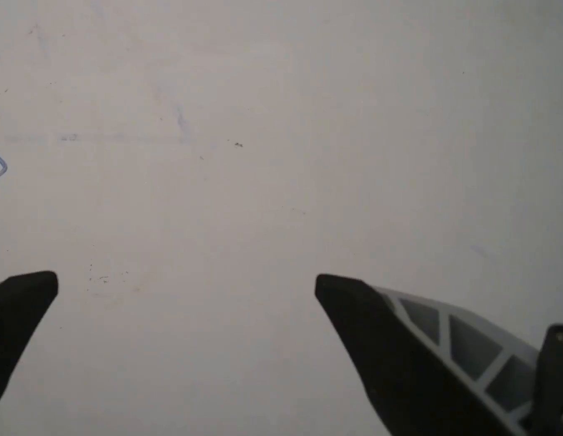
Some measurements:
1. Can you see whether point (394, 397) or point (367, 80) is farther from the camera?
Point (367, 80).
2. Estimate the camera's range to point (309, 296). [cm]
23.9 cm.
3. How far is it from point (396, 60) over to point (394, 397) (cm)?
16.3 cm.
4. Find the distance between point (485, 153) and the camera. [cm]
21.0 cm.
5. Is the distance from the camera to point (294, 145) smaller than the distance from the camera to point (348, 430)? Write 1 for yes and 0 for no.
1
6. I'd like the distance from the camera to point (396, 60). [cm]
20.0 cm.
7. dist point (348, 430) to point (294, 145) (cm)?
18.0 cm.
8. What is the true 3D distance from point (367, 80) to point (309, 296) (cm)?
12.0 cm.
